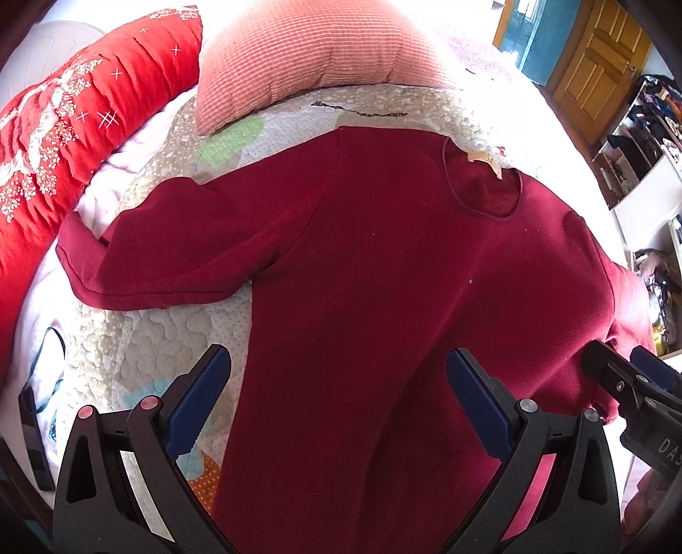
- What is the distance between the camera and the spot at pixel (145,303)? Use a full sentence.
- The spot at pixel (145,303) appears at a camera distance of 18.3 cm.
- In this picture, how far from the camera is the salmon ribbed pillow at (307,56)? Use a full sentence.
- From where the picture was taken, the salmon ribbed pillow at (307,56) is about 22.4 cm away.
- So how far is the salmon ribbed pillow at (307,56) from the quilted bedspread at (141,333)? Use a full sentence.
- Taking depth into account, the salmon ribbed pillow at (307,56) and the quilted bedspread at (141,333) are 34.3 cm apart.
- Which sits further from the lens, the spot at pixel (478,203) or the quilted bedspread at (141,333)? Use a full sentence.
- Of the pair the quilted bedspread at (141,333) and the spot at pixel (478,203), the one farther out is the spot at pixel (478,203).
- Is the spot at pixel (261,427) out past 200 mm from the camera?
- no
